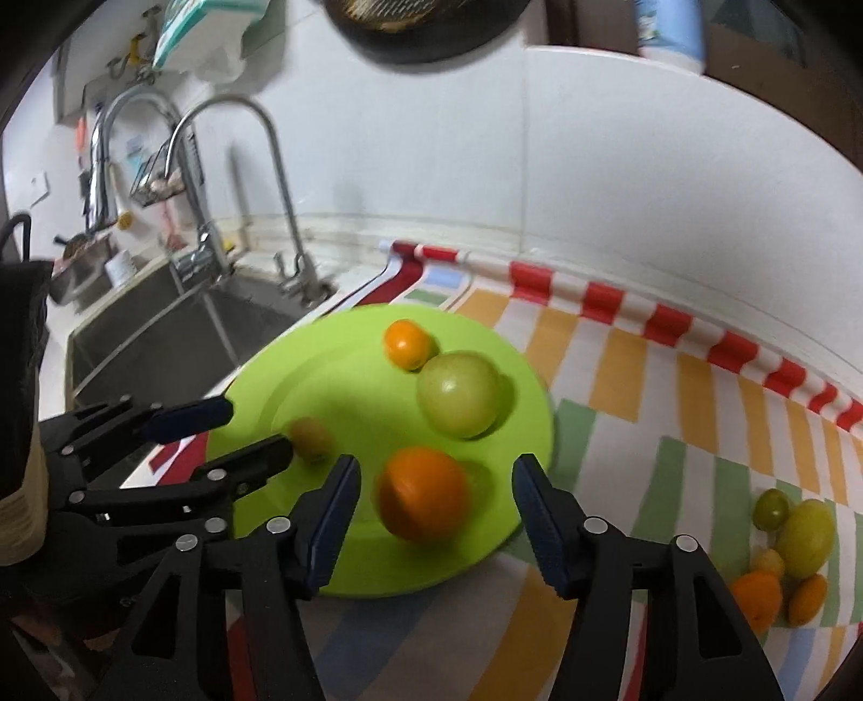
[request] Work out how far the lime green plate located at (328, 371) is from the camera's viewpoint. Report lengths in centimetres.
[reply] 24.3 cm
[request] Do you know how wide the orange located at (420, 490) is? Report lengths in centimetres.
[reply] 4.0 cm
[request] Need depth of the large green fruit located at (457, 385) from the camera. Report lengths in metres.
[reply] 0.173 m
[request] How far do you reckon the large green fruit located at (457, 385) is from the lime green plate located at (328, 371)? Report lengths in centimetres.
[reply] 11.7 cm
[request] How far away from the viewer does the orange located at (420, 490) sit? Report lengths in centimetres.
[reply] 12.3 cm
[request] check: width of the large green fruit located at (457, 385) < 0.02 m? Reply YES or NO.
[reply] NO
